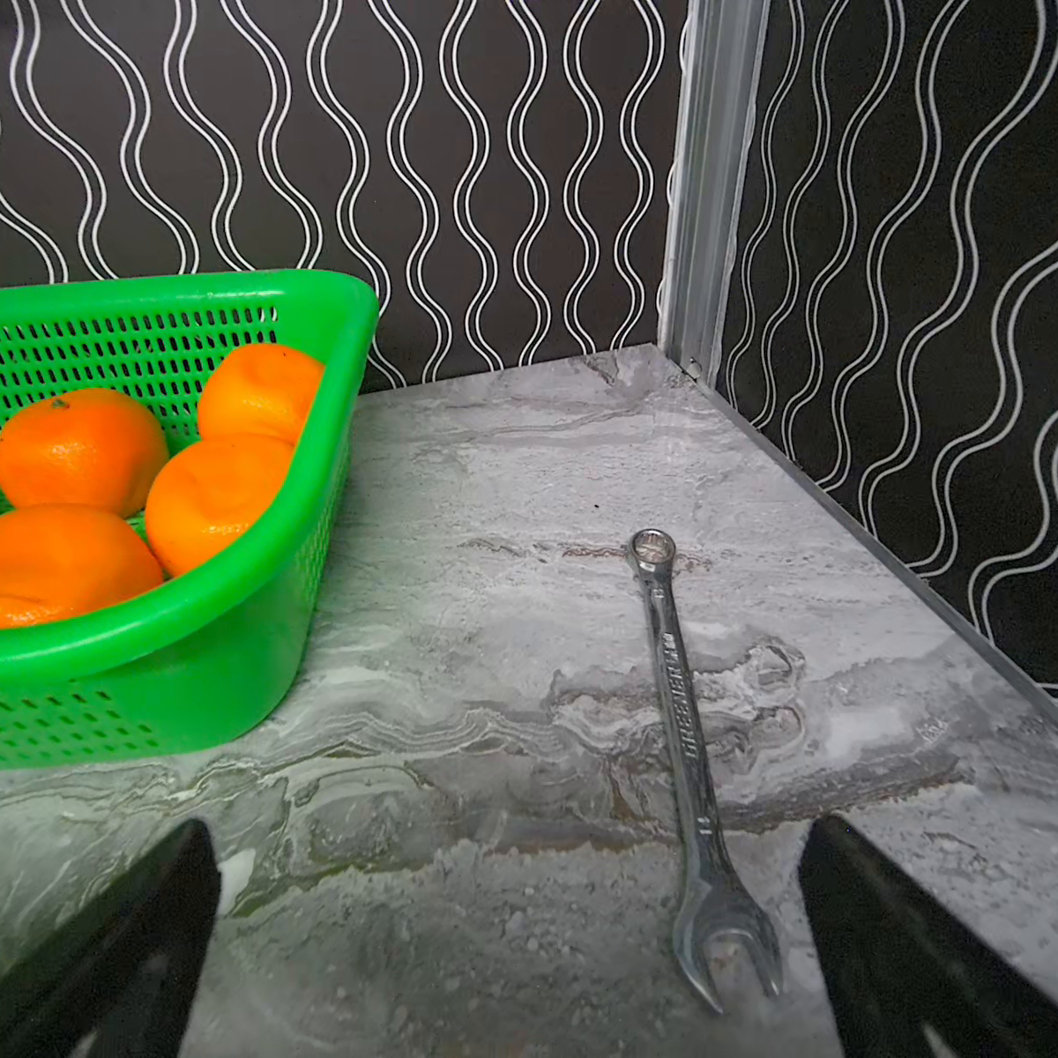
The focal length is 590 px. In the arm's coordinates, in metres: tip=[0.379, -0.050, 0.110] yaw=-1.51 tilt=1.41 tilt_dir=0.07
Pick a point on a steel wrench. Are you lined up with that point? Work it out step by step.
Steel wrench: pixel (684, 732)
Going straight down, the gripper lands: below the picture
Error right in the picture ≈ 0.058 m
Error up in the picture ≈ 0.093 m
Picture right, in the arm's axes = (cos(yaw), sin(yaw)) = (cos(-1.51), sin(-1.51)) = (0.061, -0.998)
Picture up, in the arm's axes = (-sin(yaw), cos(yaw)) = (0.998, 0.061)
Move = error right * picture right + error up * picture up = 0.058 * (0.061, -0.998) + 0.093 * (0.998, 0.061) = (0.096, -0.052) m
New position = tip + move = (0.379, -0.050) + (0.096, -0.052) = (0.475, -0.102) m
Distance to move = sqrt(0.096^2 + (-0.052)^2) = 0.109 m
Lined up (within 0.02 m)? 0.109 >= 0.02, so no
